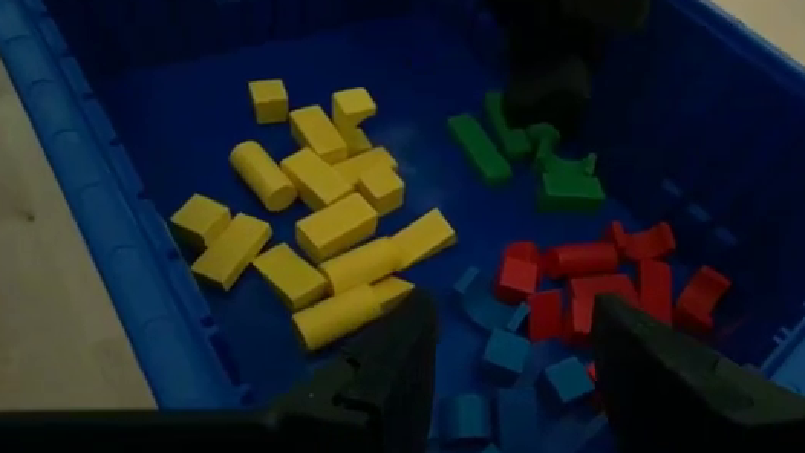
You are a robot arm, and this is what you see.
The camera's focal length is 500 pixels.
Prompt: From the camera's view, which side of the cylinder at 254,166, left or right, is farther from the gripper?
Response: left

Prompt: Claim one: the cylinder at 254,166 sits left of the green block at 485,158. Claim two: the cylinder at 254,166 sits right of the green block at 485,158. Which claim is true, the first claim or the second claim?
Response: the first claim

